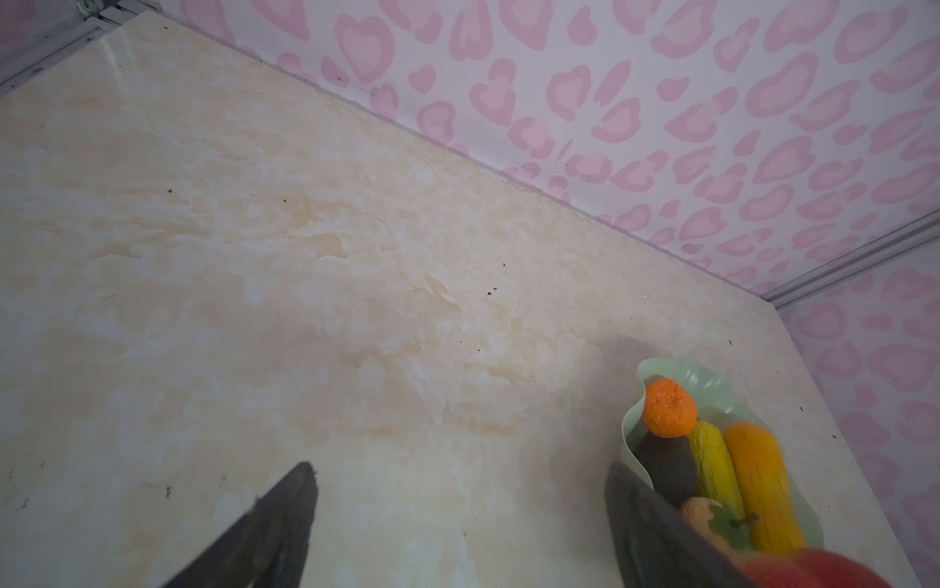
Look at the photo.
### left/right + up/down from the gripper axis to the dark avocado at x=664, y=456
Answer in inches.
right: 7.6in, down: 6.9in

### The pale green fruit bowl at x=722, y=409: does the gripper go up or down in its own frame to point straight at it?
down

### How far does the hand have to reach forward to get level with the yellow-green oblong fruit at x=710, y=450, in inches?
6.6in

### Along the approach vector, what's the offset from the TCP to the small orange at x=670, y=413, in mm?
164mm

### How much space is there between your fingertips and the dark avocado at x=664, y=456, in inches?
11.7in

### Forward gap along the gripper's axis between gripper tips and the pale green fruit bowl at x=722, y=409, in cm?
21.1cm

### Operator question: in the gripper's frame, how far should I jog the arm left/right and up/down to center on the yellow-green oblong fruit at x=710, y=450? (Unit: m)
right: 0.257m, down: 0.195m

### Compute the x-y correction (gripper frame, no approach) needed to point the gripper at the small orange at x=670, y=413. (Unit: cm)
right: 20.1cm, down: 14.5cm

